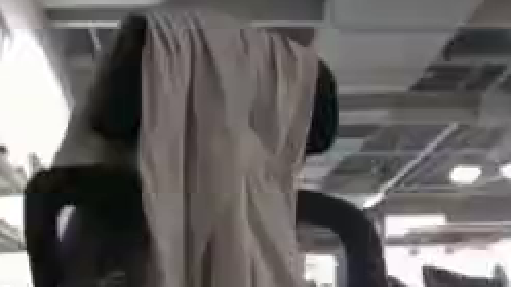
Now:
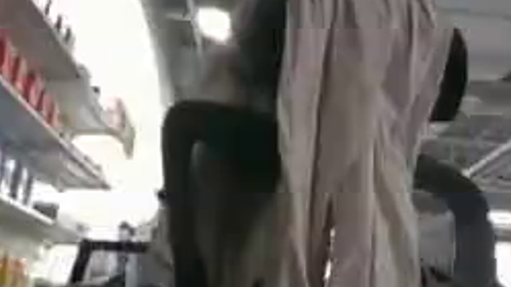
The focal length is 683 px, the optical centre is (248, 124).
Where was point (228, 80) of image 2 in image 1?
[93, 141]
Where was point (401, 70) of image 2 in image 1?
[267, 110]
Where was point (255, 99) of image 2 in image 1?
[122, 156]
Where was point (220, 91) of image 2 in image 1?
[85, 152]
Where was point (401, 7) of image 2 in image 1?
[263, 47]
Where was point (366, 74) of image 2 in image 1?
[231, 120]
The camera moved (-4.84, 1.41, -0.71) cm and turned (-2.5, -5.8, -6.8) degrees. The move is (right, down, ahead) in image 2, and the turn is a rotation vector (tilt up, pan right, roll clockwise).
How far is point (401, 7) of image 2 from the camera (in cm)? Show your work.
Match in image 1: (263, 47)
Lens distortion: small
With the camera's turn undone = (263, 47) rotated by (2.5, 5.8, 6.8) degrees = (344, 22)
Disparity in x = 344 - 401 = -57 px
Pixels from centre = 344 - 248 = 96 px
Depth = (focal length × move right - pixels from centre × move ahead) / disparity = (683 × (-4.84) - 96 × (-0.71)) / (-57) = (-3305.72 - (-68.16)) / (-57) = -3237.56 / (-57) = 56.8 cm
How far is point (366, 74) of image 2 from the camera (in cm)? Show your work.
Match in image 1: (231, 120)
Lens distortion: small
With the camera's turn undone = (231, 120) rotated by (2.5, 5.8, 6.8) degrees = (302, 92)
Disparity in x = 302 - 366 = -64 px
Pixels from centre = 302 - 248 = 54 px
Depth = (focal length × move right - pixels from centre × move ahead) / disparity = (683 × (-4.84) - 54 × (-0.71)) / (-64) = (-3305.72 - (-38.34)) / (-64) = -3267.38 / (-64) = 51.1 cm
